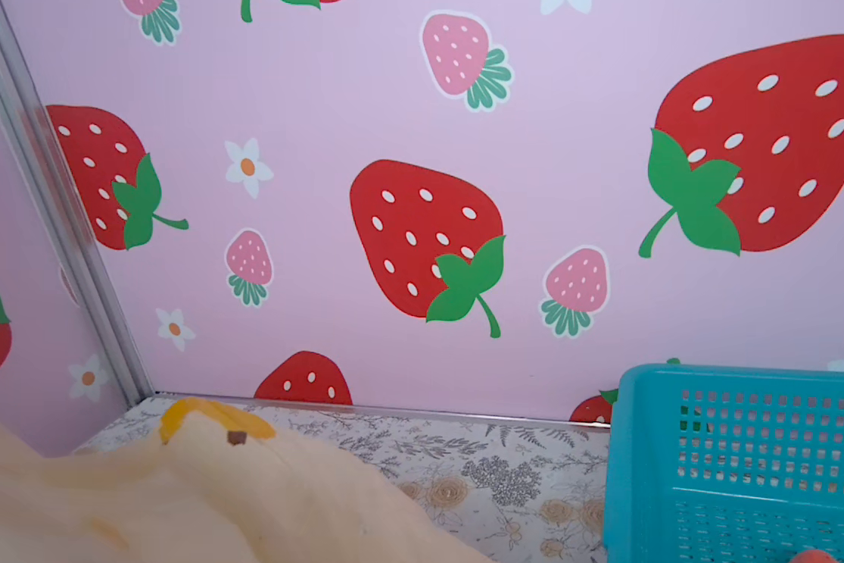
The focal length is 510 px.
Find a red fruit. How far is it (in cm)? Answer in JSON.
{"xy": [104, 151], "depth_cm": 63.4}
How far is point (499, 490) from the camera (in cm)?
49.2
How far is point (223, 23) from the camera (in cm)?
53.2
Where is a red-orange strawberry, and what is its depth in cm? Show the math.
Location: (427, 220)
Edges: (356, 226), (503, 263)
Size in the image = √((503 - 356)² + (263 - 226)²) = 152 px
Actual size ≈ 17.5 cm
Distance = focal length · actual size / size in the image = 510 · 17.5 / 152 = 58.7 cm
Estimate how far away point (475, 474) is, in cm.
51.6
